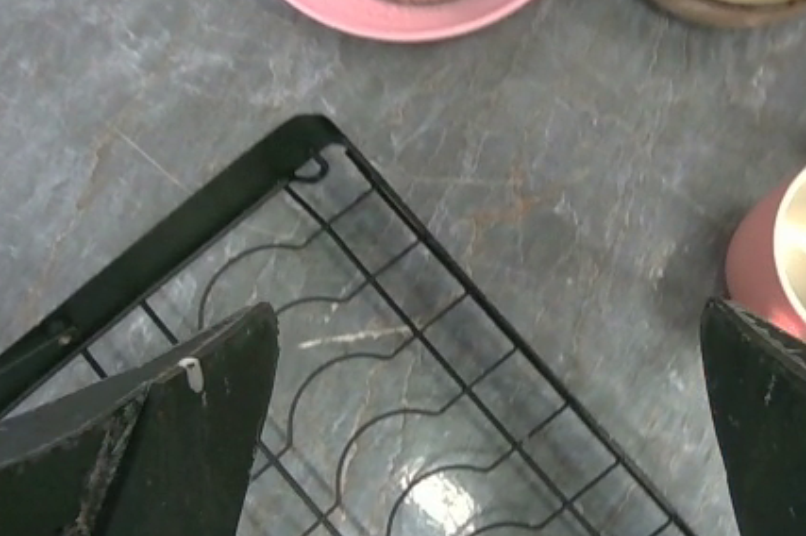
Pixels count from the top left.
Is the dish rack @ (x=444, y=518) sitting left or right of the fingertips? Reply in plain English.
=> Horizontally, the dish rack is offset from the gripper to the left.
How far is the dish rack beyond where the jaws currently end, along the gripper axis? Roughly is fine. Reply in plain English.
=> The approach-axis offset between the TCP and the dish rack is 40 mm.
